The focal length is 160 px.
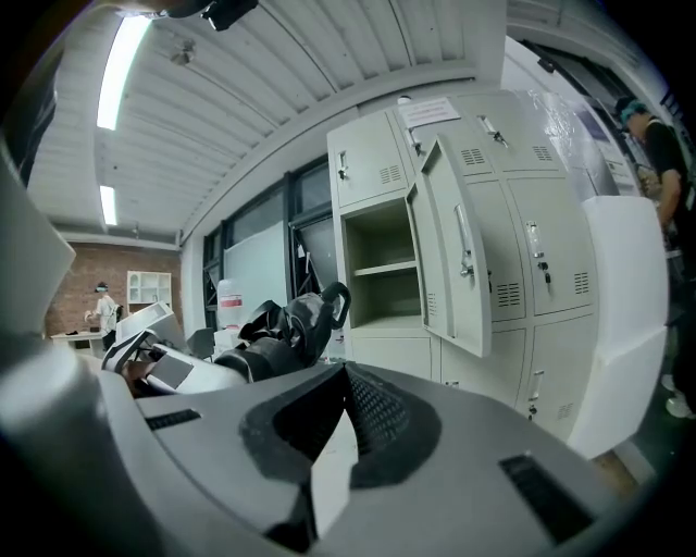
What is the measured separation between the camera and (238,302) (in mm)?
1250

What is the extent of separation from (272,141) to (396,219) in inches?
71.02

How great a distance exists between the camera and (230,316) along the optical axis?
3.902 ft

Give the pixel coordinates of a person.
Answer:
[653,143]

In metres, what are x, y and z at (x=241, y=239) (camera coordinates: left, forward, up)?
(1.567, 2.138, 0.562)

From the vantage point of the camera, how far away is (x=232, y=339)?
3.516 ft

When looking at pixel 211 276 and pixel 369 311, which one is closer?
pixel 369 311

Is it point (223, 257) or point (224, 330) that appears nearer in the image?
point (224, 330)

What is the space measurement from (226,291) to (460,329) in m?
1.57

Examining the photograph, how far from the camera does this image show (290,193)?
5.416 feet

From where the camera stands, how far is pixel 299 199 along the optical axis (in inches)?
65.77

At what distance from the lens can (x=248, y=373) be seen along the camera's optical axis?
8.6 centimetres

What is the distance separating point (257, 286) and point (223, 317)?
0.71m

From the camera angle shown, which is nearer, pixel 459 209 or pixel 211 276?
pixel 459 209

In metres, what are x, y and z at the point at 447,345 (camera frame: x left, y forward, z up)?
(-0.280, 0.407, -0.191)

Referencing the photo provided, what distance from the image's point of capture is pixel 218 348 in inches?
46.29

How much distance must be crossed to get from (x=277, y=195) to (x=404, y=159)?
1.84m

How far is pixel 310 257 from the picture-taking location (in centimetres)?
153.1
